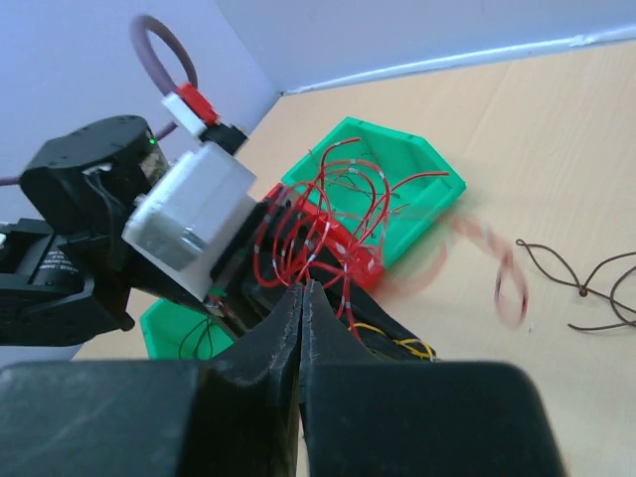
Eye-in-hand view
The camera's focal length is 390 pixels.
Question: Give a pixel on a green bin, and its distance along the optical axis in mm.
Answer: (x=169, y=333), 470 mm

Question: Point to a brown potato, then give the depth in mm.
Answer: I can't see the brown potato here.

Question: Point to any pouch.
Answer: No pouch in view, so I can't say.

